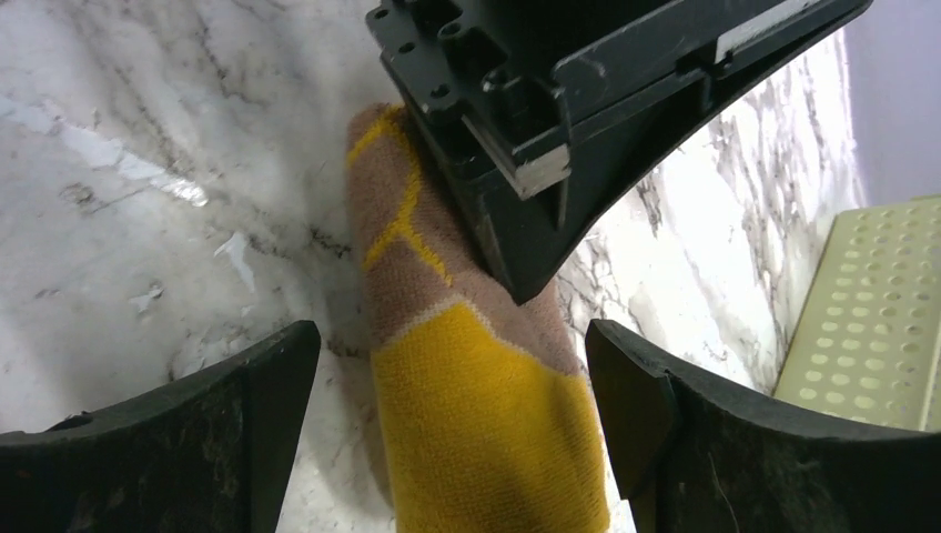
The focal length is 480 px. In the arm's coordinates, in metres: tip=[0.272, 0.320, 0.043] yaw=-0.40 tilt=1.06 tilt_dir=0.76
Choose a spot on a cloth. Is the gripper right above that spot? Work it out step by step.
Cloth: at (492, 439)
Spot straight below the gripper: (452, 329)
Error right in the image ~ -0.002 m
Error up in the image ~ -0.028 m
Image right, in the arm's axes = (cos(yaw), sin(yaw)) = (cos(-0.40), sin(-0.40)) = (0.921, -0.389)
Image up, in the arm's axes = (-sin(yaw), cos(yaw)) = (0.389, 0.921)
Move = error right * image right + error up * image up = -0.002 * (0.921, -0.389) + (-0.028) * (0.389, 0.921) = (-0.013, -0.025) m
Target = tip + move = (0.272, 0.320) + (-0.013, -0.025) = (0.259, 0.295) m
Distance to move = sqrt((-0.013)**2 + (-0.025)**2) = 0.028 m
Lined up (within 0.02 m)? 0.028 >= 0.02, so no
